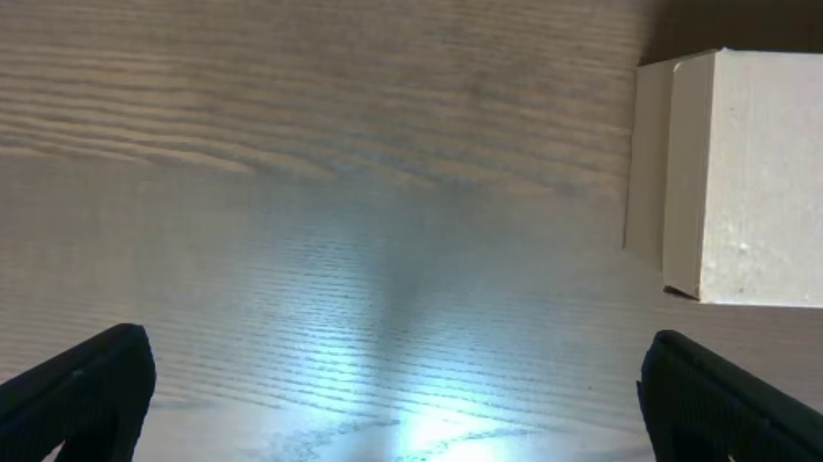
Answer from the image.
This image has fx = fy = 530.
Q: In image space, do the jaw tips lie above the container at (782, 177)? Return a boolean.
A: False
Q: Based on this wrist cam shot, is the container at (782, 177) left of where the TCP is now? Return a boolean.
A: False
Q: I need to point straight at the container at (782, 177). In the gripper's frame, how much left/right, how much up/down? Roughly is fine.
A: 0.21 m to the right, 0.05 m down
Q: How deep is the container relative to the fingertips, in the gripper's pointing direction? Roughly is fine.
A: 0.18 m
